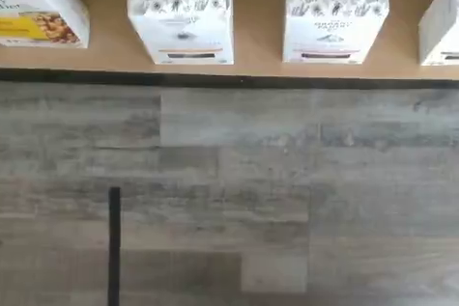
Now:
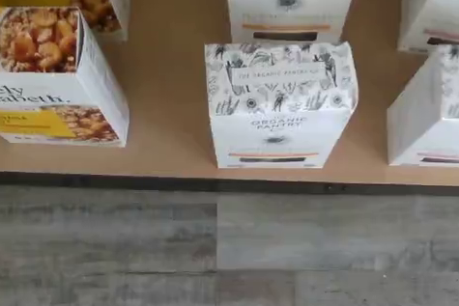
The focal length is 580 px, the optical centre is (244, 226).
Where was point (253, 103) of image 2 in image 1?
[158, 6]
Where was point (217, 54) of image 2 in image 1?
out of view
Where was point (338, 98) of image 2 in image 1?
[216, 2]
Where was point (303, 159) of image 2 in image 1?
[214, 55]
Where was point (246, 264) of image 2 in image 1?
[182, 142]
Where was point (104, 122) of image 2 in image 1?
[66, 25]
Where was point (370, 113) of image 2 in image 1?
[270, 23]
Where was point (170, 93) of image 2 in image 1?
[120, 7]
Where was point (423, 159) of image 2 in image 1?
[302, 55]
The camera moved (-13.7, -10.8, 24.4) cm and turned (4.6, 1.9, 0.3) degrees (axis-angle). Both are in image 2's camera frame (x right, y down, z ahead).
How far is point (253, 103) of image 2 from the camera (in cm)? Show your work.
Match in image 1: (158, 6)
Lens distortion: small
Corrected for the turn = (158, 6) rotated by (-4.6, -1.9, -0.3) degrees = (140, 57)
Parallax in x = 140 - 253 = -113 px
Pixels from centre = 140 - 244 = -104 px
Depth = (focal length * move right - pixels from centre * move ahead) / parallax = (580 * (-13.7) - (-104) * 24.4) / (-113) = (-7946 - (-2537.6)) / (-113) = -5408.4 / (-113) = 47.9 cm
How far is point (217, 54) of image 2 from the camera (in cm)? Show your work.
Match in image 1: out of view, so can't triangulate
Depth ~ 48.6 cm
